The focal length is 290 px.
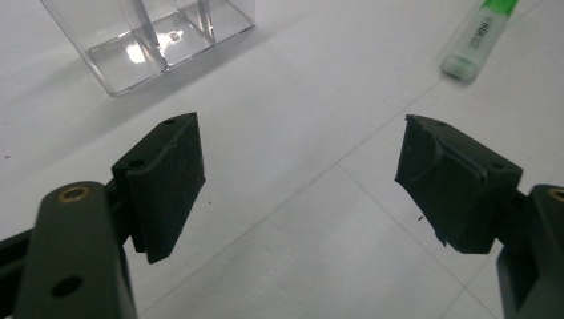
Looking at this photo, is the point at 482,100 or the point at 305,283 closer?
the point at 305,283

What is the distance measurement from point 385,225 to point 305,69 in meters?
0.12

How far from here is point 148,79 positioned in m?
0.21

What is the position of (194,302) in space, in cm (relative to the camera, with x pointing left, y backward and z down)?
(4.2, -14.0, 7.0)

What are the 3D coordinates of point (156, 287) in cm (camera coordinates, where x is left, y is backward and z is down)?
(6.2, -14.2, 6.4)

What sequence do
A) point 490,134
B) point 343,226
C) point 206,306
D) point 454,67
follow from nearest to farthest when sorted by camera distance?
point 206,306 → point 343,226 → point 490,134 → point 454,67

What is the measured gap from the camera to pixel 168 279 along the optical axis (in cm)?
14.4

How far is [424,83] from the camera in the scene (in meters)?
0.21

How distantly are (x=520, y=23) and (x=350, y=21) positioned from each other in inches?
5.70

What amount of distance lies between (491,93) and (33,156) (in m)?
0.31

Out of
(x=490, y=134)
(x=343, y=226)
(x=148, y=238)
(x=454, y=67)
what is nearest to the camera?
(x=148, y=238)

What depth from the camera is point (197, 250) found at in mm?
152

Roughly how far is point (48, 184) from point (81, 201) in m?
0.13

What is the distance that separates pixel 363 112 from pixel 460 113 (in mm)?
66

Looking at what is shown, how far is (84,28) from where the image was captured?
0.677 ft

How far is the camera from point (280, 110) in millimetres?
197

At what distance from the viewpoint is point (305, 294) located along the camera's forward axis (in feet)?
0.47

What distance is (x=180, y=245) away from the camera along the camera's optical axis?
0.500ft

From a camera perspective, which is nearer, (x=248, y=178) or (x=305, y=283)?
(x=305, y=283)

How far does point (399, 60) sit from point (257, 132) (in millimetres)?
127

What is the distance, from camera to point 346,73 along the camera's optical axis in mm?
215

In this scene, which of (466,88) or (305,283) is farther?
(466,88)

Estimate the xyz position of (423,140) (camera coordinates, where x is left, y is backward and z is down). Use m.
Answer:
(-0.047, -0.095, -0.006)
